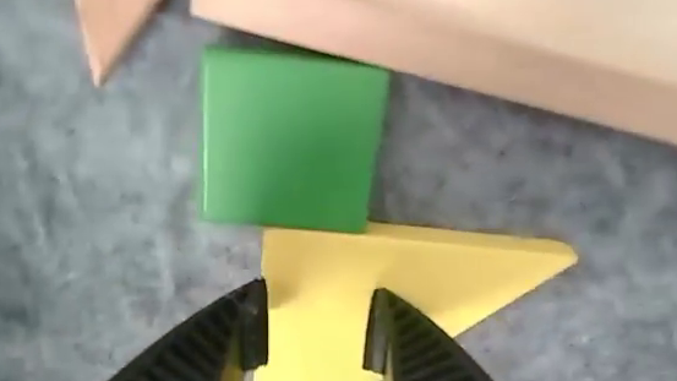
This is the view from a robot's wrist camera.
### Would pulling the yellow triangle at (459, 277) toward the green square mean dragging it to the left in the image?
yes

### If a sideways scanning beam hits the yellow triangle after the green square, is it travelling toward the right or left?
right

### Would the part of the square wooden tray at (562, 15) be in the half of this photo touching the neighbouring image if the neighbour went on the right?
yes

